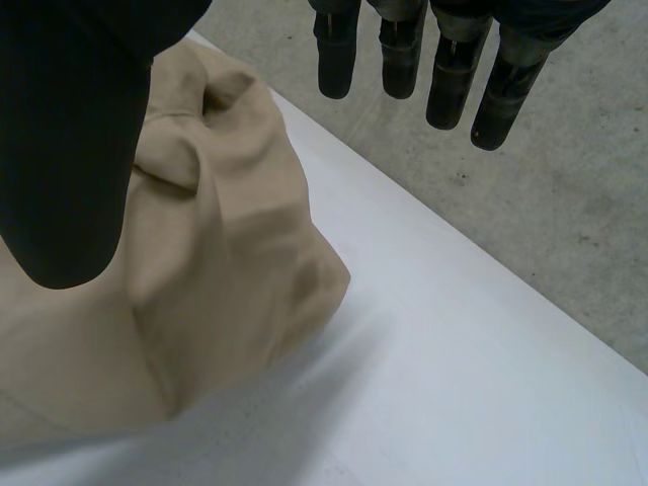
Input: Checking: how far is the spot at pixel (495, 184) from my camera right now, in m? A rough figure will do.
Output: 0.64 m.
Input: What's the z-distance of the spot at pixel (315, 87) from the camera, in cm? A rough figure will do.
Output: 75 cm.
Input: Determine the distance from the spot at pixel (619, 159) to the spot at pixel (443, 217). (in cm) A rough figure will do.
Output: 26 cm.
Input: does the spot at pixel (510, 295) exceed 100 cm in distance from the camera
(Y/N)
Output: N.
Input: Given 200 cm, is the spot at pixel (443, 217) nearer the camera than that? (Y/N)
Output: Y.
